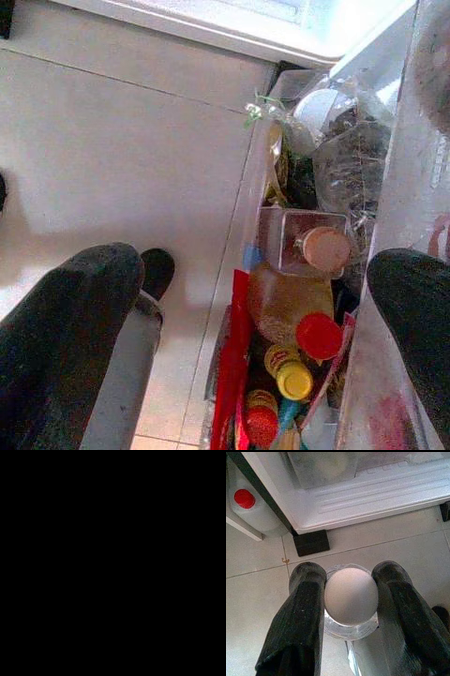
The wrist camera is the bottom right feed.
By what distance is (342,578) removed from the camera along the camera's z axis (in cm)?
8.9

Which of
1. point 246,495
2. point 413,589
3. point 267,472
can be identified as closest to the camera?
point 413,589

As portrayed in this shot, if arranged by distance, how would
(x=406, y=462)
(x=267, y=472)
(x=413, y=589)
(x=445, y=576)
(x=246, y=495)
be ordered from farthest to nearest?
(x=445, y=576) → (x=406, y=462) → (x=246, y=495) → (x=267, y=472) → (x=413, y=589)

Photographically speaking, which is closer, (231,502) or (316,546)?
(231,502)

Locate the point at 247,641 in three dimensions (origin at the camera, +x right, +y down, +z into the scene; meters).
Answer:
(-0.309, 0.265, 0.642)

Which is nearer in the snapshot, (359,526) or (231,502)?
(231,502)

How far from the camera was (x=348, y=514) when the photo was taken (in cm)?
60.1

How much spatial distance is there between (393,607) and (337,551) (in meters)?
0.61

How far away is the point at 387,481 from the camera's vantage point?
609 mm

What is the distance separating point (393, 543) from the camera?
68.1cm

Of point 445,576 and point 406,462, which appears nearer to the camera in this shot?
point 406,462

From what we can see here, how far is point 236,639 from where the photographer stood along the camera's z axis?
0.64 metres

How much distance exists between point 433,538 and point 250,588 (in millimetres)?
679

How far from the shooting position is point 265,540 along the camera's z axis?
694 millimetres

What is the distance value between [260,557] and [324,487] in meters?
0.34

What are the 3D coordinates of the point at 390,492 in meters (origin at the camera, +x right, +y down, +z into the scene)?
(0.168, -0.229, 0.608)

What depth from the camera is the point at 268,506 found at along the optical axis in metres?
0.49

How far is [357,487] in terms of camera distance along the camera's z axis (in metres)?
0.61

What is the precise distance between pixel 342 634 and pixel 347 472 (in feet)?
1.75

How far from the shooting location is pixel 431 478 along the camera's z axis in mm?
614

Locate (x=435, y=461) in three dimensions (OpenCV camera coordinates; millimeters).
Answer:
(308, -323, 600)

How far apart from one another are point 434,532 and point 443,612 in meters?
0.28
